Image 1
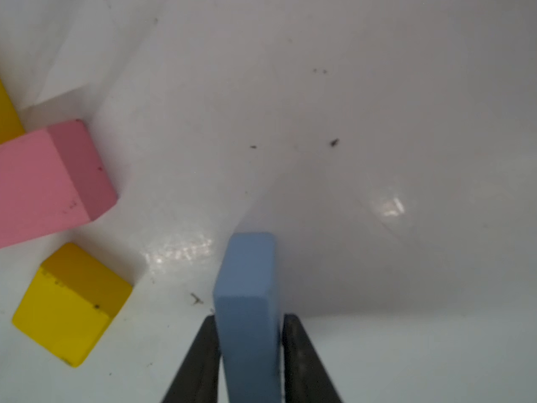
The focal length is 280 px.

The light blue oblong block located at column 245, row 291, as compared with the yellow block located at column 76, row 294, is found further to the right in the image.
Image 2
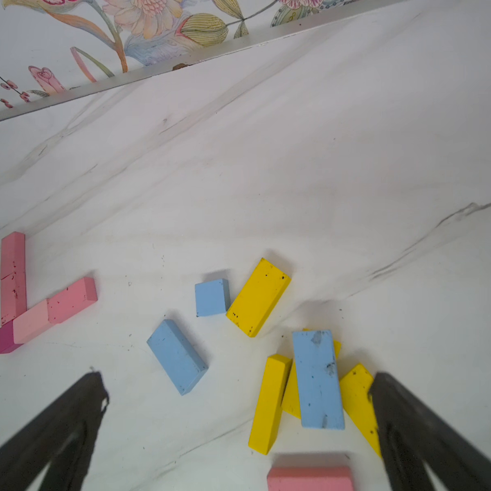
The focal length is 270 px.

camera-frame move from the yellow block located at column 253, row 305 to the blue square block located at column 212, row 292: 3.8 cm to the left, 0.8 cm up and 1.8 cm forward
